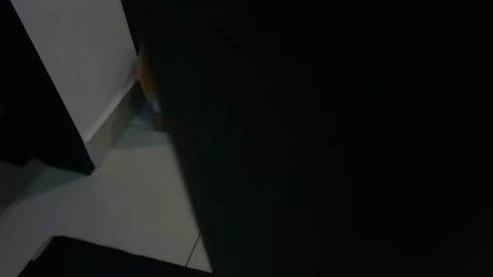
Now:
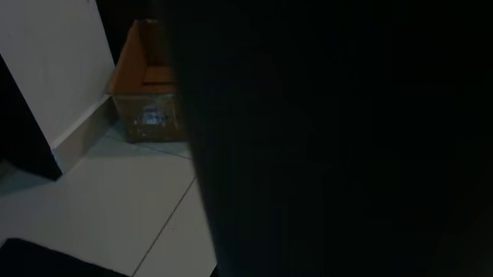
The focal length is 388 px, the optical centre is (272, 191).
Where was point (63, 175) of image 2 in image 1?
[96, 169]
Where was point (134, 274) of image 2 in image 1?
[187, 263]
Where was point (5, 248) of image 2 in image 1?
[51, 246]
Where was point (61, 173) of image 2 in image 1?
[94, 167]
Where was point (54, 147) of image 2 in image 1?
[86, 140]
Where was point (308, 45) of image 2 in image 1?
out of view
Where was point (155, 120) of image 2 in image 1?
hidden
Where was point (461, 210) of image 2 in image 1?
out of view
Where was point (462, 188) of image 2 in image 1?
out of view
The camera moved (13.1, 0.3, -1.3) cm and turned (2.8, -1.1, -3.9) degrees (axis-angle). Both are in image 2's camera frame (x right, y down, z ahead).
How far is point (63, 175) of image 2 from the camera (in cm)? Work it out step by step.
Same point in image 1: (96, 169)
Lens distortion: small
With the camera's turn undone = (96, 169) rotated by (-2.8, 1.1, 3.9) degrees = (107, 177)
Parallax in x = 107 - 63 = 44 px
Pixels from centre = 107 - 272 = -165 px
Depth = (focal length * move right - pixels from centre * move ahead) / parallax = (388 * 13.1 - (-165) * (-1.3)) / 44 = (5082.8 - 214.5) / 44 = 4868.3 / 44 = 110.6 cm
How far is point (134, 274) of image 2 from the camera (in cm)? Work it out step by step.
Same point in image 1: (187, 263)
Lens distortion: small
With the camera's turn undone = (187, 263) rotated by (-2.8, 1.1, 3.9) degrees = (189, 277)
Parallax in x = 189 - 134 = 55 px
Pixels from centre = 189 - 272 = -83 px
Depth = (focal length * move right - pixels from centre * move ahead) / parallax = (388 * 13.1 - (-83) * (-1.3)) / 55 = (5082.8 - 107.9) / 55 = 4974.9 / 55 = 90.5 cm
